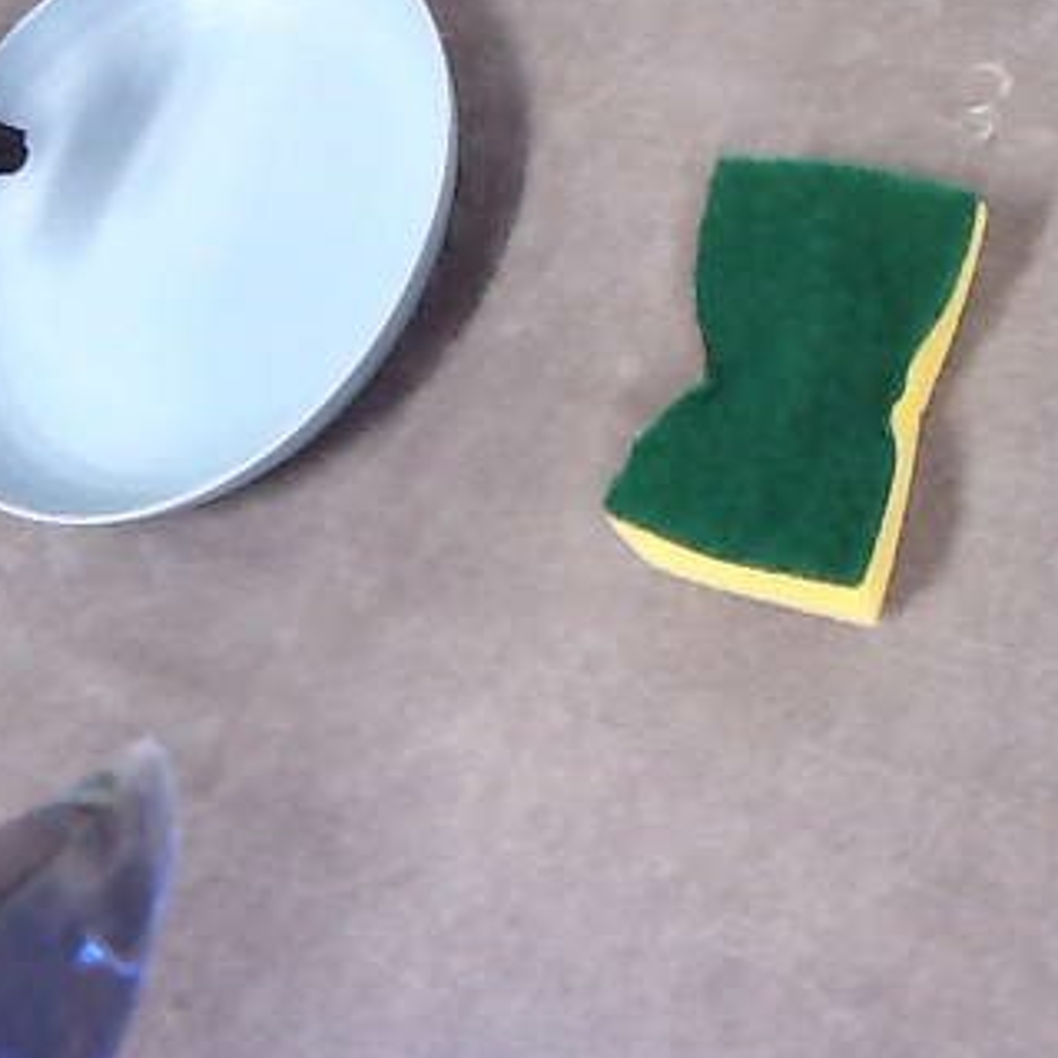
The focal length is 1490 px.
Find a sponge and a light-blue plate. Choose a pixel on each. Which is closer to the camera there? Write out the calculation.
Sponge: pixel (767, 485), depth ≈ 33.6 cm
Light-blue plate: pixel (127, 320), depth ≈ 46.1 cm
Compare the depths: 33.6 < 46.1
Closer to the camera: sponge
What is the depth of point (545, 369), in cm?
40.7
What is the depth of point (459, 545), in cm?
40.1
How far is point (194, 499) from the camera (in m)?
0.408
